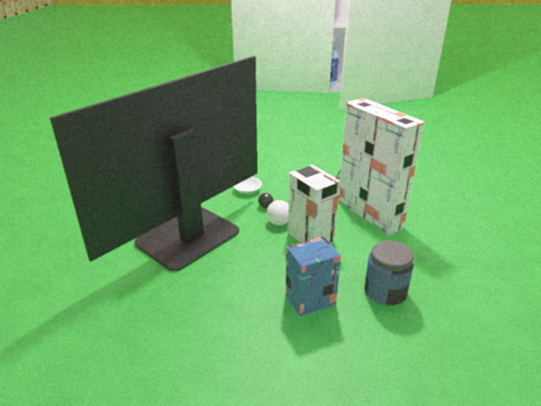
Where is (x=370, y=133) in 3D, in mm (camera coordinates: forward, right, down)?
(1073, 230, -160)

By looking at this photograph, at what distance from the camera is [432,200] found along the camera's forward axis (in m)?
1.258

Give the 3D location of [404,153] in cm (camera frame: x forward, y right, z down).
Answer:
(101.5, 29.0, -10.7)

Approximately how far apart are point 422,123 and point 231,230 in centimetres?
49.8

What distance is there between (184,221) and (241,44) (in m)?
1.161

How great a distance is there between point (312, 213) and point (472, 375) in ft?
1.411

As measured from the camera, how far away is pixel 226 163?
111.9cm

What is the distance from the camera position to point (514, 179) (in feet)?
4.441

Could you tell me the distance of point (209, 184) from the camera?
110.1 centimetres

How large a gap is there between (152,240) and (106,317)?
0.247 meters

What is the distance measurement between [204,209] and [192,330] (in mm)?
411

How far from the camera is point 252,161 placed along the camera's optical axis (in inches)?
47.00

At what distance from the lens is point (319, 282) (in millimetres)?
870

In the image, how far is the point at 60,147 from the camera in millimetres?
779

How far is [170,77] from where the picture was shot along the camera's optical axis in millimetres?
2251

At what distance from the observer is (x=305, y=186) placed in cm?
100.9

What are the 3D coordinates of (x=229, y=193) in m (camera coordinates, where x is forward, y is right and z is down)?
(1.292, -0.116, -0.026)

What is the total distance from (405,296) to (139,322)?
0.525m

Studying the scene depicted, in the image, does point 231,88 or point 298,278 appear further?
point 231,88
